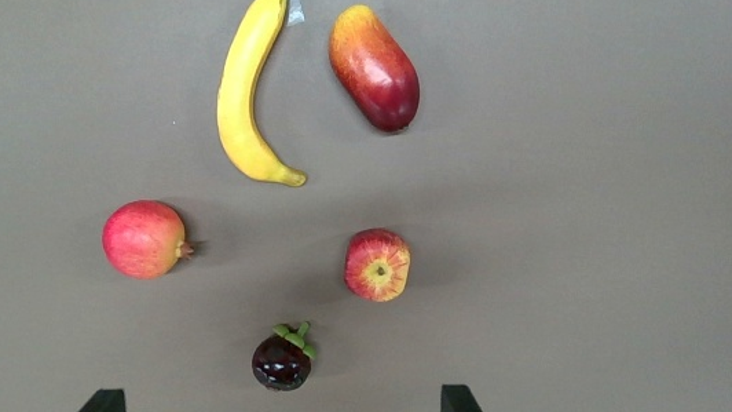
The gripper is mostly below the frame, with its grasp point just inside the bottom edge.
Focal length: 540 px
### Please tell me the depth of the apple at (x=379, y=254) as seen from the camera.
Looks like 504 mm.

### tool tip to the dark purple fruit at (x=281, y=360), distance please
Looks like 391 mm.

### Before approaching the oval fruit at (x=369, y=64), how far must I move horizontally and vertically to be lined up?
Roughly 53 mm right and 153 mm up.

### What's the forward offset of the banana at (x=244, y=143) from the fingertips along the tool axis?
355 mm more.

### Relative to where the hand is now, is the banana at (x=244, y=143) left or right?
Left, I think.

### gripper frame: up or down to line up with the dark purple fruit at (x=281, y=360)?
Move the gripper down.

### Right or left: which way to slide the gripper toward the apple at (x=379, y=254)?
I'm going with right.

